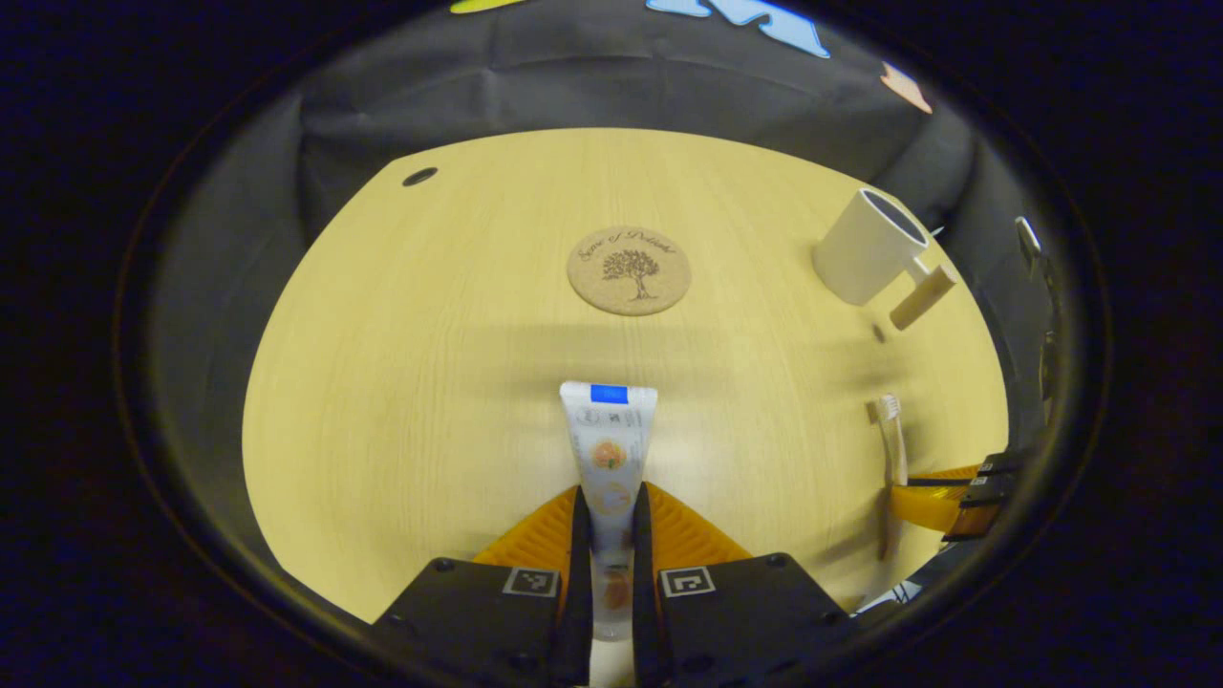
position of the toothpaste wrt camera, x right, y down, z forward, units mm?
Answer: [-1, 25, 112]
